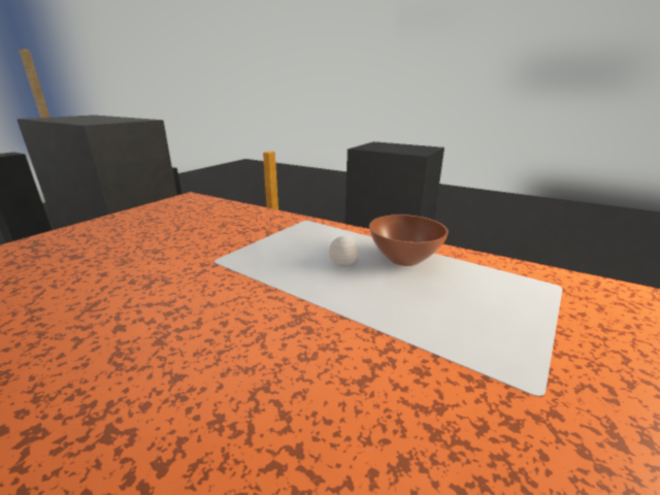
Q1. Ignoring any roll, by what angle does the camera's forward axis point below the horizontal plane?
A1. 25 degrees

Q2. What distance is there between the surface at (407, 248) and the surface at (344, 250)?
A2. 4.4 in

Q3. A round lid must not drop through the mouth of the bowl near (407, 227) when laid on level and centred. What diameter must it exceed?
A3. 5.5 in

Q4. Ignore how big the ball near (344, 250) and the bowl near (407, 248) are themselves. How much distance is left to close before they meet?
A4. 1.2 in

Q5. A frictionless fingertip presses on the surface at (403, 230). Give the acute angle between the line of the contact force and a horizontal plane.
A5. 31 degrees

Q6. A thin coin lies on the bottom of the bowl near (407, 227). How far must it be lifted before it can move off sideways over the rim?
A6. 2.4 in

